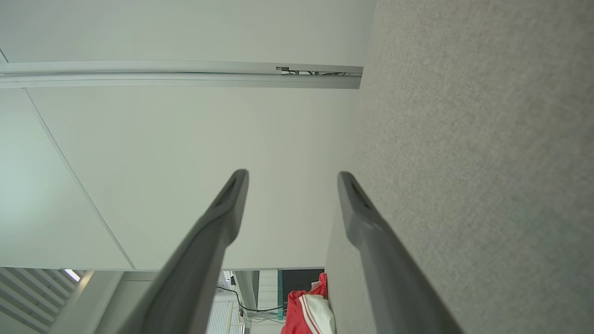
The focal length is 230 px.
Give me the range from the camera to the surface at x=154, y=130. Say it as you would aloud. seventy-one centimetres
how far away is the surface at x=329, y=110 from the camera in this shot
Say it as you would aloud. seventy centimetres
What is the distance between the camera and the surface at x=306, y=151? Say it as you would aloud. seventy-eight centimetres
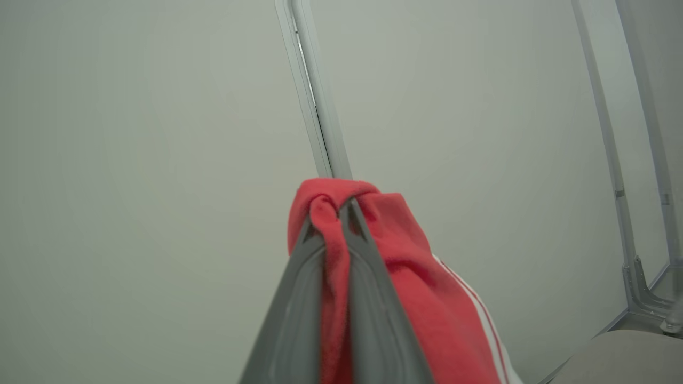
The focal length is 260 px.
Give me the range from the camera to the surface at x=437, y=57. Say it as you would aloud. fifty-seven centimetres
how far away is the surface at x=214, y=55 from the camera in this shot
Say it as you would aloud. forty-three centimetres
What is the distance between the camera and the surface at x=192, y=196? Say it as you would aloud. forty-one centimetres
